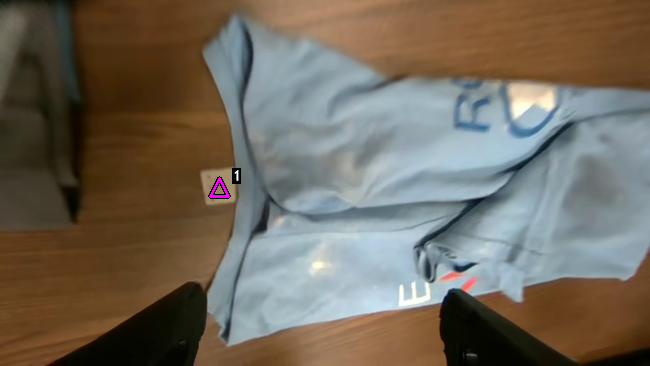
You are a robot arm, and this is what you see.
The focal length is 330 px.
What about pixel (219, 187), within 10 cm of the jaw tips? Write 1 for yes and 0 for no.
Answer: 0
